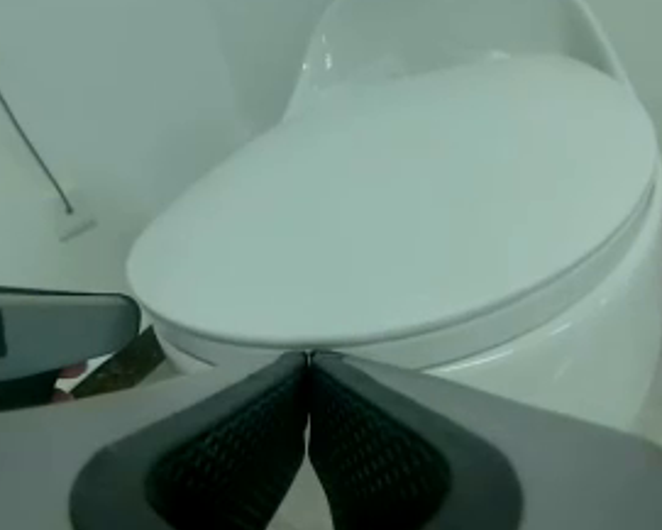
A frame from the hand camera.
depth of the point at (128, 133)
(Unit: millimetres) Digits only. 727
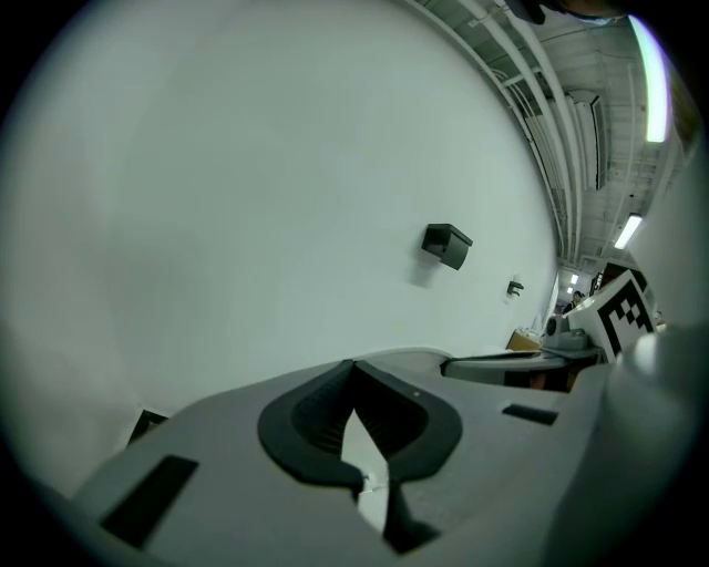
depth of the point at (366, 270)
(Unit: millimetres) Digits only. 529
